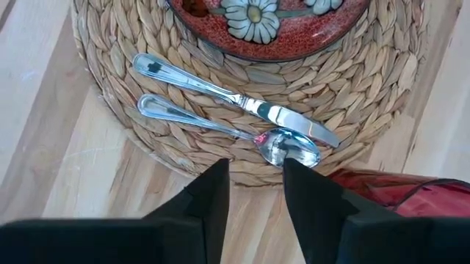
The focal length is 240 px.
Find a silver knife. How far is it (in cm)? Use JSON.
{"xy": [150, 66], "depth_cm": 22.6}
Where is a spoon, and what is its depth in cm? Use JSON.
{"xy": [281, 143], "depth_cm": 21.7}
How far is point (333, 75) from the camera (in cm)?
24.6
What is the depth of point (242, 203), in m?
0.252
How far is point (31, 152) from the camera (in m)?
0.231
